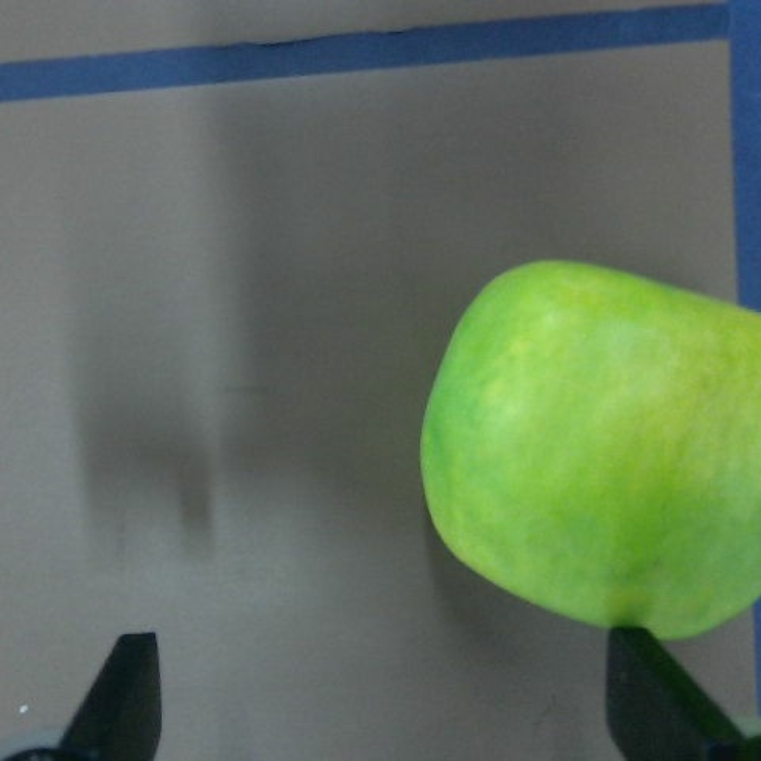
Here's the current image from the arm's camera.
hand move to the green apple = right: 4.9 centimeters, up: 4.5 centimeters and back: 0.5 centimeters
